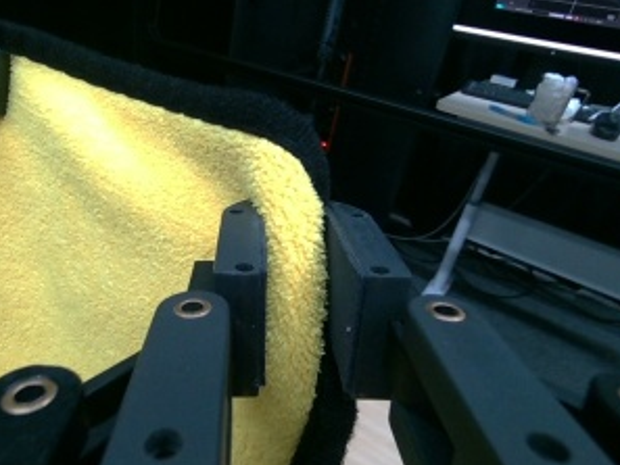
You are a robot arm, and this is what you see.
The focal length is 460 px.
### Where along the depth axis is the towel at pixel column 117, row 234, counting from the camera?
About 0.5 ft.

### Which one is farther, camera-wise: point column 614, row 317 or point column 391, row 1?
Point column 614, row 317.

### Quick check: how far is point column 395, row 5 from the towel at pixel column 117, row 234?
About 5.3 ft.

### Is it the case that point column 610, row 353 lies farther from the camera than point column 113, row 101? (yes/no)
Yes.

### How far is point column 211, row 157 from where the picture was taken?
About 0.3 ft.

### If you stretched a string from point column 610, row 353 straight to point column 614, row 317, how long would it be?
About 0.8 ft.

